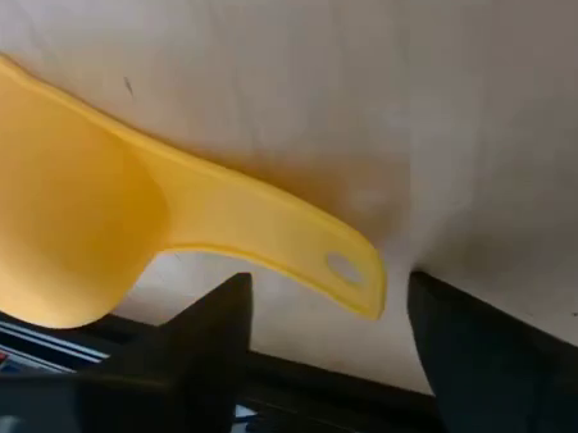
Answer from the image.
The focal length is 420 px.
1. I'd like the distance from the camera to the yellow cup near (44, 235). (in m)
0.091 metres
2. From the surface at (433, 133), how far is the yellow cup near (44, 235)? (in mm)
83 millimetres
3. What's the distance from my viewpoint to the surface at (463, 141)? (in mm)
72 millimetres
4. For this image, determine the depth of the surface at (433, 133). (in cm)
7.2 centimetres
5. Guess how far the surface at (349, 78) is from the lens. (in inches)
2.8 inches
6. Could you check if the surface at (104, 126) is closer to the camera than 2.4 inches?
No
